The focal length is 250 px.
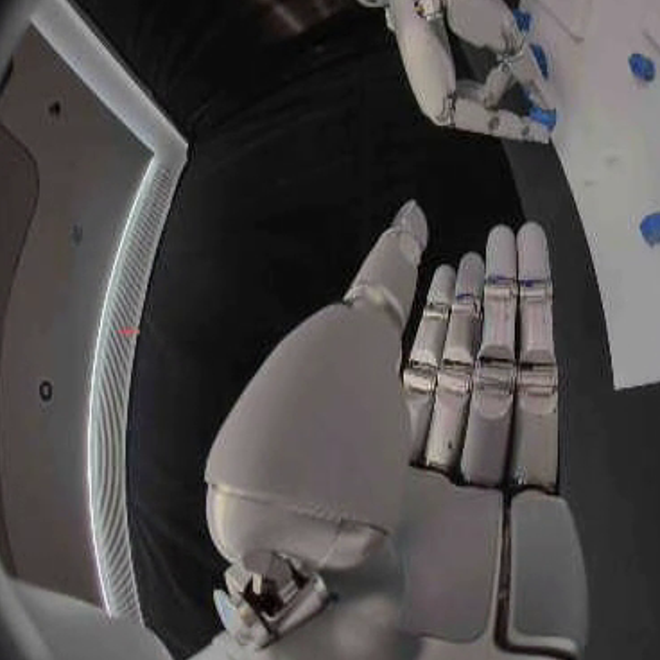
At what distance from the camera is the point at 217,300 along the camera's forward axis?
0.90 m

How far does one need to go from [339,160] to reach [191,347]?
0.83 m

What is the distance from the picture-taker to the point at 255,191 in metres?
1.02

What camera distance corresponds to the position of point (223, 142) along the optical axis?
1.27 meters

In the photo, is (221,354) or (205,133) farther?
(205,133)

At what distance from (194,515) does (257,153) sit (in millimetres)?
1281

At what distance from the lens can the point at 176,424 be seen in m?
0.81

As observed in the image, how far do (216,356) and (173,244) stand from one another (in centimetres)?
67.6

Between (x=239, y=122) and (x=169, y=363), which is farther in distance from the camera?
(x=239, y=122)

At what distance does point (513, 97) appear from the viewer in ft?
0.78

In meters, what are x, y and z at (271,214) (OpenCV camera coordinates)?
(-0.243, -0.368, 0.940)

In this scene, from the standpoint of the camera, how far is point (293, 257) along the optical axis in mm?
836

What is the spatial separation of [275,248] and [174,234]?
2.395 feet

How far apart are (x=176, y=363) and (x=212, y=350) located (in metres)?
0.20

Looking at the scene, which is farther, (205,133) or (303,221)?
(205,133)

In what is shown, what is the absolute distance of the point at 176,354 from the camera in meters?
0.91

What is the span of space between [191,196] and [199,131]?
1.866 ft

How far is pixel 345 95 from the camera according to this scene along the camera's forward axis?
101.4 cm

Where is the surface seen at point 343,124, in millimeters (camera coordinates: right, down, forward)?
(34, -737, 953)

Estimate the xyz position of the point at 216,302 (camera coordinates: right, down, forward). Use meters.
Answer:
(-0.443, -0.083, 0.905)

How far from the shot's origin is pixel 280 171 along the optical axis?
100.4 cm
